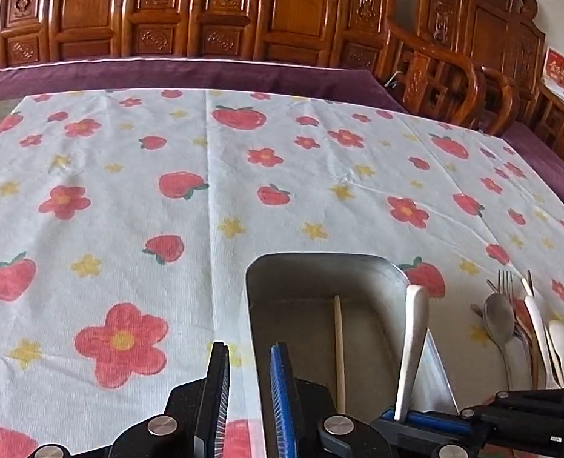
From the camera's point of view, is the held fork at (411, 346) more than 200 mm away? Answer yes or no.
no
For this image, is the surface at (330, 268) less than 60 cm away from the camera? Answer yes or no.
yes
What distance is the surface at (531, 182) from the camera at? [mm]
619 mm
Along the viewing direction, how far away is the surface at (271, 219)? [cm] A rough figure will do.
37 cm
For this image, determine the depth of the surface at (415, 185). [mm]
483 mm
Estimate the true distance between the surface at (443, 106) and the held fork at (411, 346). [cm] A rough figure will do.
91 cm
